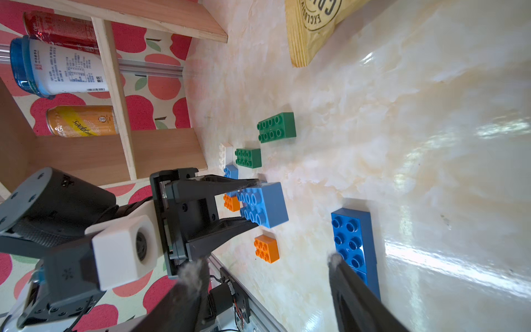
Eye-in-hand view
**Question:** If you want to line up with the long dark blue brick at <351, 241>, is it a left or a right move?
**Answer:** right

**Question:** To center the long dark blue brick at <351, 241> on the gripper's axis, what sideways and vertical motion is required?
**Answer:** 7.8 centimetres to the right, 5.2 centimetres down

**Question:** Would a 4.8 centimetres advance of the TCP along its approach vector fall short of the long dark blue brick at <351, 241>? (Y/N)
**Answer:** Y

